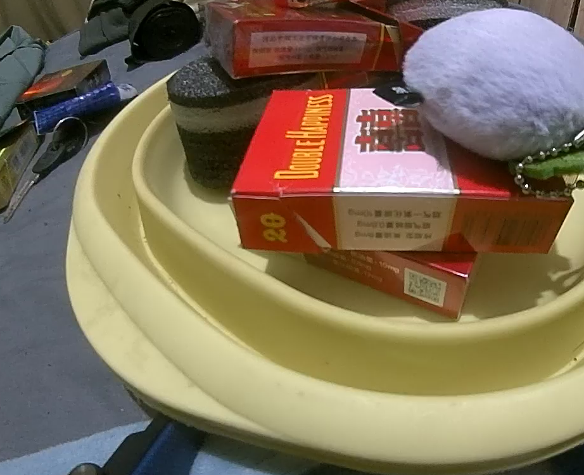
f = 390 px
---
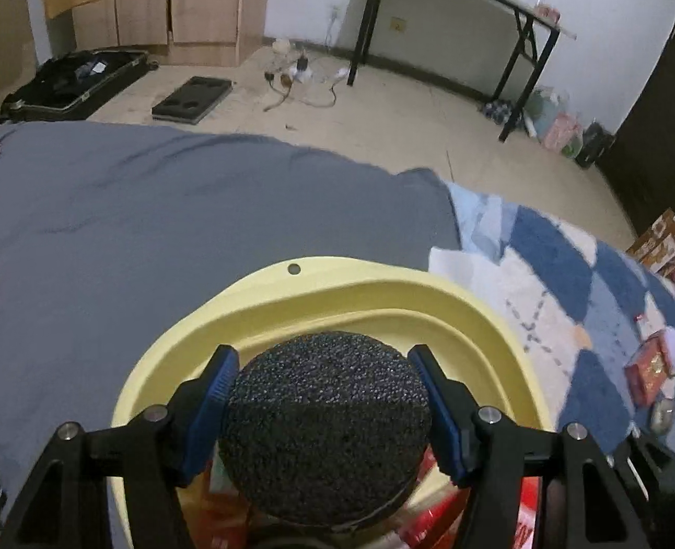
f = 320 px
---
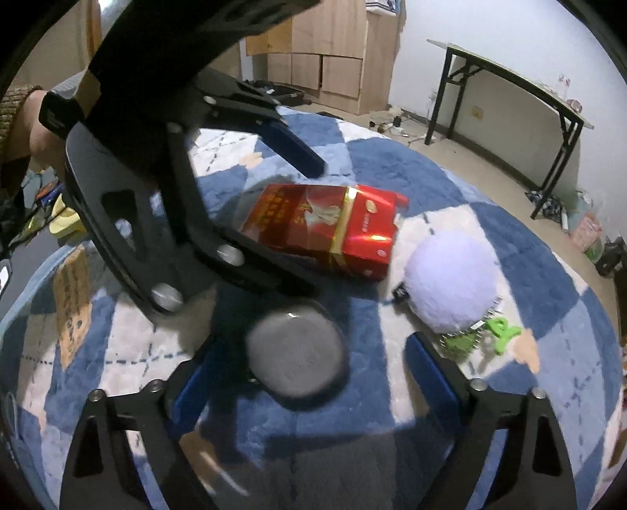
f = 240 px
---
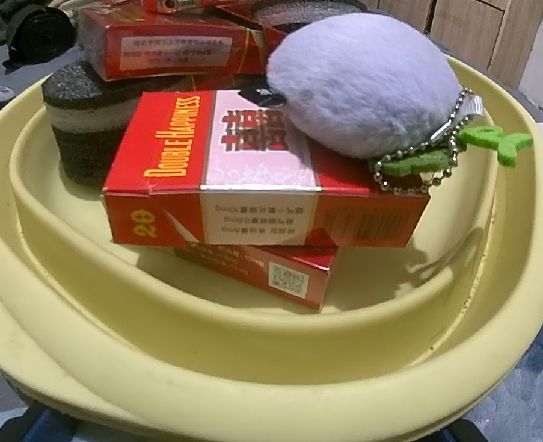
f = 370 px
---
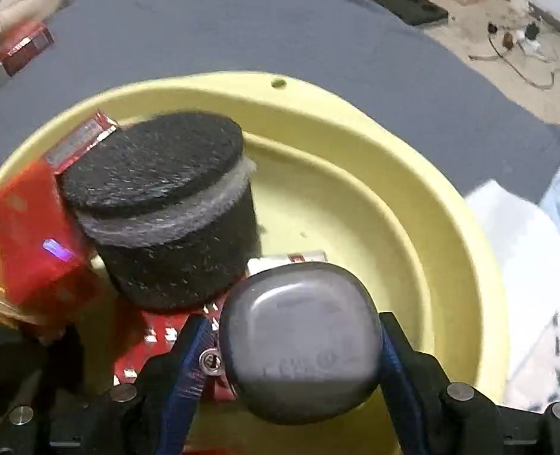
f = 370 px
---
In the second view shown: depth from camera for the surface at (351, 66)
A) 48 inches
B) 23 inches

A

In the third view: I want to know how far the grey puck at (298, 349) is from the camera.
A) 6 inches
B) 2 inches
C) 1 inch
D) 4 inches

D

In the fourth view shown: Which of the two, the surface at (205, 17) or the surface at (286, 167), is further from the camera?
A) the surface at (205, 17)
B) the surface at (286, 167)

A

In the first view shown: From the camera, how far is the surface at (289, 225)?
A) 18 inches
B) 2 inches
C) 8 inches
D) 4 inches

D

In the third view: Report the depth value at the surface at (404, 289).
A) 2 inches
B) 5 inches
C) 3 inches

B

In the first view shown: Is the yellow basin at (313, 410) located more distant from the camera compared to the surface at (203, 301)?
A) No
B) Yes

A

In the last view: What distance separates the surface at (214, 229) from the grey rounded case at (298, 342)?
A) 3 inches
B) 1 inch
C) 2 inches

C

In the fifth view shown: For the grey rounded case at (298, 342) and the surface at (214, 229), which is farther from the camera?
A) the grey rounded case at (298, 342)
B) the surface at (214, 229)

B

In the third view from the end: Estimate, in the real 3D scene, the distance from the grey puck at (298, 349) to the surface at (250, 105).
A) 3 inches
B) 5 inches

B

